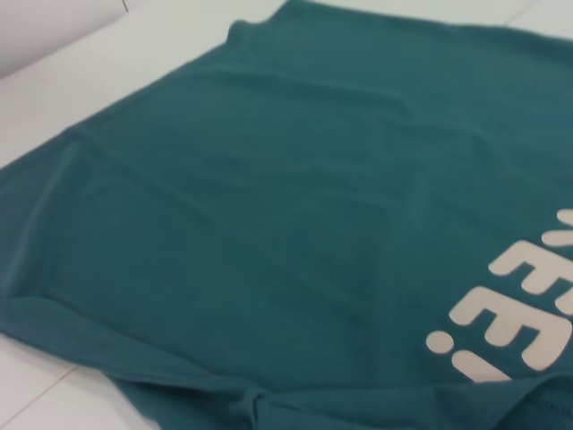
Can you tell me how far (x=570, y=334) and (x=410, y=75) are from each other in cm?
30.0

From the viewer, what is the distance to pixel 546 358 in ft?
0.844

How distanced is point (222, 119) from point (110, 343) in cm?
25.9

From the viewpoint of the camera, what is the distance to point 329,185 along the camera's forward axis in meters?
0.399

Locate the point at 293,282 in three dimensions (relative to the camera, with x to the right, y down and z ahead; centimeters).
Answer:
(0.8, 3.9, 33.4)

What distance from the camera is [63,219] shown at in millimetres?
447

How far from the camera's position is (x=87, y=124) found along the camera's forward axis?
0.587 meters

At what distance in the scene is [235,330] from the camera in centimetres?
31.6

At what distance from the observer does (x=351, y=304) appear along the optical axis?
0.309 metres

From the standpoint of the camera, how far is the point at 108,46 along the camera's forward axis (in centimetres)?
78.1

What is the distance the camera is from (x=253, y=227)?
0.384m

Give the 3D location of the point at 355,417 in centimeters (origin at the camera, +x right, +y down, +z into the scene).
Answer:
(3.5, 9.3, 25.7)

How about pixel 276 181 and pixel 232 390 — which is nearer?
pixel 232 390

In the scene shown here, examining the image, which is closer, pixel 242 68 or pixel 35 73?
pixel 242 68

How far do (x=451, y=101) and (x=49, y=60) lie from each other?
0.597 metres

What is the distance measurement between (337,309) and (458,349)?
0.225 ft

